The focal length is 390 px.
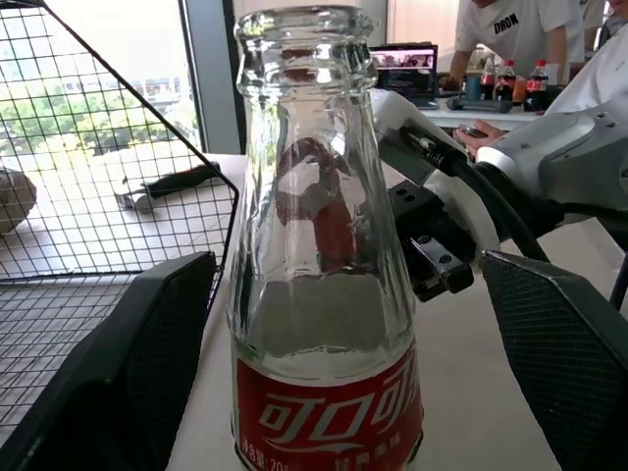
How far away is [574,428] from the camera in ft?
0.214

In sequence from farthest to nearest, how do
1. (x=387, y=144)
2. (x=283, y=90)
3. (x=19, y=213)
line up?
(x=19, y=213) > (x=387, y=144) > (x=283, y=90)

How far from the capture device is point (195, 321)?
3.46 inches

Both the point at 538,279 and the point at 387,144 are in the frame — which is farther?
the point at 387,144

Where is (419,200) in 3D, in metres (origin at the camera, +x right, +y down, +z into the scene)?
(0.053, -0.019, 0.196)

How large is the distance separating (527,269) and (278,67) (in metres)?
0.067

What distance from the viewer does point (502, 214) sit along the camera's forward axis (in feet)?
0.560

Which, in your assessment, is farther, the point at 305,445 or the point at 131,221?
the point at 131,221

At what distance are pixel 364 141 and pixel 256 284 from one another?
1.60 inches

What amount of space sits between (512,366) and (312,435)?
0.047m

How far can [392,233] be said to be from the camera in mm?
96

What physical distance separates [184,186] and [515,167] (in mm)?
434

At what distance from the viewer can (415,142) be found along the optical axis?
18.7 cm

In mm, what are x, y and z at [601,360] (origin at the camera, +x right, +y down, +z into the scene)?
(45, 19, 60)

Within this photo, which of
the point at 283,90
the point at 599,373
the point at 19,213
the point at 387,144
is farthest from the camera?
the point at 19,213

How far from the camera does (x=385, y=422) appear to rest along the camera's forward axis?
9.4 cm

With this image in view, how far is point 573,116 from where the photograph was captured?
0.224 m

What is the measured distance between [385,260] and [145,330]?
54mm

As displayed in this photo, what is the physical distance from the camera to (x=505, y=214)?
0.557 feet

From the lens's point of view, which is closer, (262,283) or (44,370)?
(262,283)

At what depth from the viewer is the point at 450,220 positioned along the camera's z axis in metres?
0.193

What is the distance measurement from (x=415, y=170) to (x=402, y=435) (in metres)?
0.138

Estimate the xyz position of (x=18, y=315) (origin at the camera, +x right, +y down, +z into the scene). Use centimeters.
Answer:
(-21.8, 5.7, 28.5)
